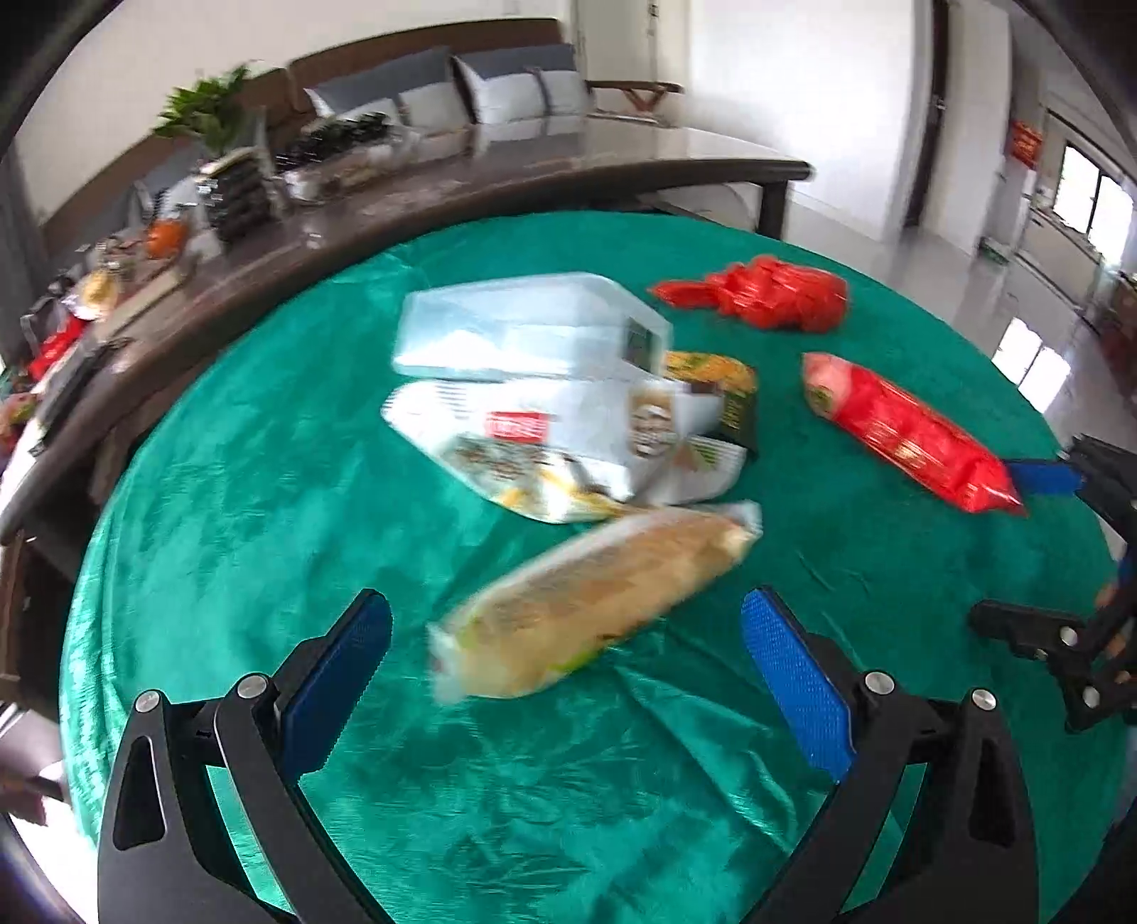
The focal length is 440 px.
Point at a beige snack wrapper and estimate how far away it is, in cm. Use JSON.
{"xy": [539, 623], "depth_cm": 10.0}
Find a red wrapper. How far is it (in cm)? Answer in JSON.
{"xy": [850, 396], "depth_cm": 15.8}
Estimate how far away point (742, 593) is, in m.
0.130
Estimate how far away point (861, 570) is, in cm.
13.1
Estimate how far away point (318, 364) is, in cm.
22.6
